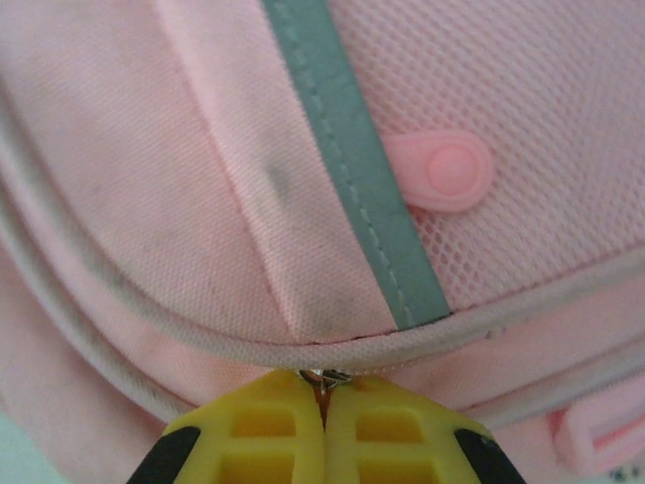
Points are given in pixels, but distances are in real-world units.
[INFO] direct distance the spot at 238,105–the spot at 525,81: 5.1 centimetres
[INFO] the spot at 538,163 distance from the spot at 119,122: 7.8 centimetres
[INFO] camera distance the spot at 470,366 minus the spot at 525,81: 2.0 centimetres
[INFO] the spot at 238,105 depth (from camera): 7.3 centimetres
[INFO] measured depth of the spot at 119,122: 7.5 centimetres
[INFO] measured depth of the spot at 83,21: 7.4 centimetres
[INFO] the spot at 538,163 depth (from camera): 7.0 centimetres
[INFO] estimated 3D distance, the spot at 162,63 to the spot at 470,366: 8.9 centimetres
